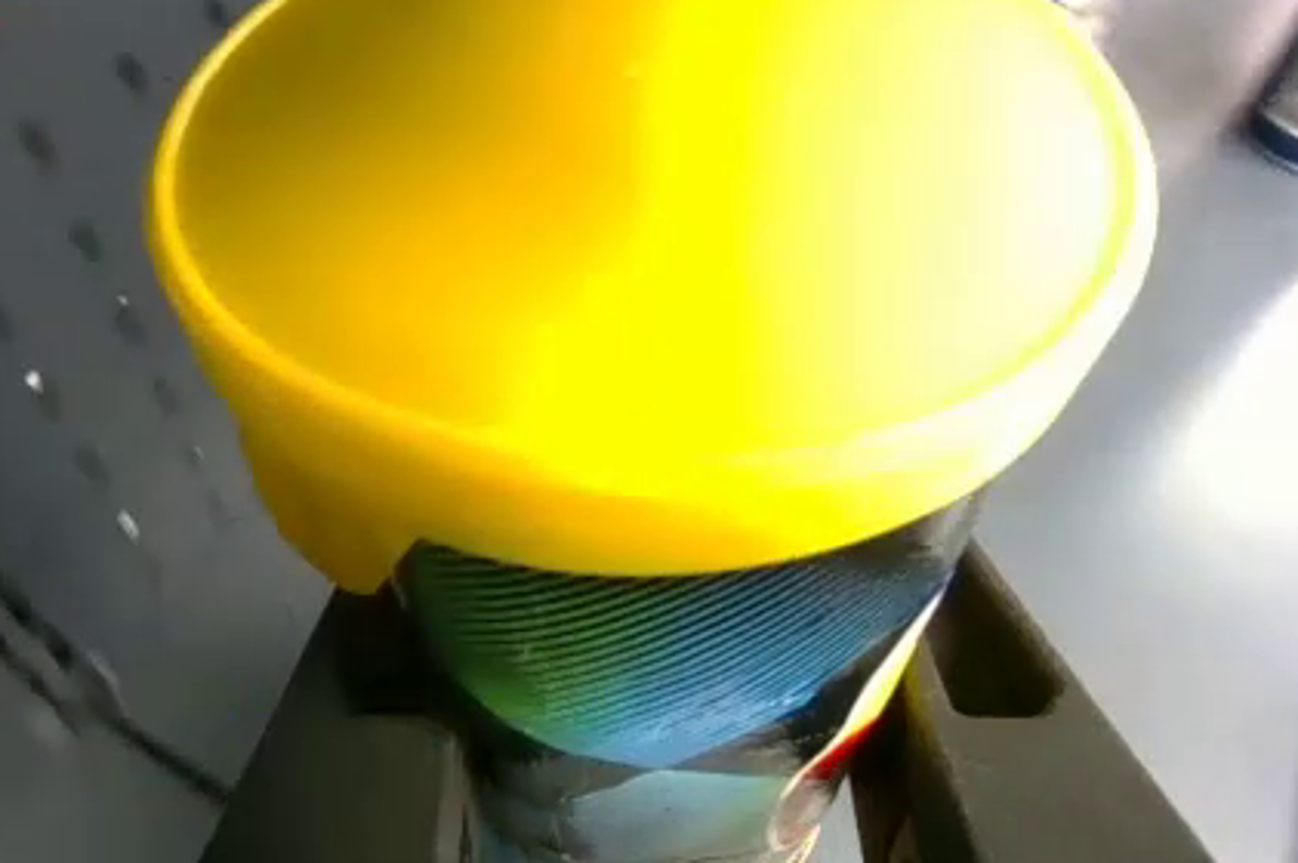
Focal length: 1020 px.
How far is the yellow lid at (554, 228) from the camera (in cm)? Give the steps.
Physical size ≈ 6.2 cm
Endpoints: (156, 247), (1151, 201)
Apparent size = √((1151 - 156)² + (247 - 201)²) = 996 px
Depth = focal length · physical size / apparent size = 1020 · 6.2 / 996 = 6.3 cm
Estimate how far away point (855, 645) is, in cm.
7.0
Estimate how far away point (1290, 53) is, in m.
0.39
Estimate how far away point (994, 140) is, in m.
0.07
